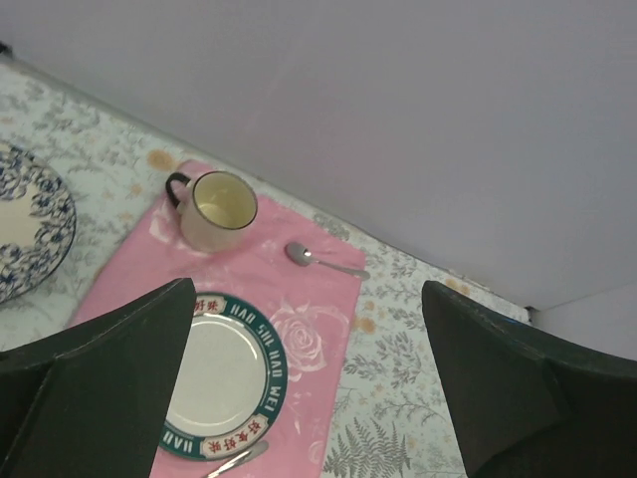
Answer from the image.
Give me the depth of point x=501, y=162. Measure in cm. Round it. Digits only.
60

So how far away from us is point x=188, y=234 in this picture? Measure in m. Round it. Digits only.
0.54

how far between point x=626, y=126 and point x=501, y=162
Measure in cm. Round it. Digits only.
16

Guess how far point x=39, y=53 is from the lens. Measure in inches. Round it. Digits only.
22

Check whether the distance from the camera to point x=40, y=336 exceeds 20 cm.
Yes.

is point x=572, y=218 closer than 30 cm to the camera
No.

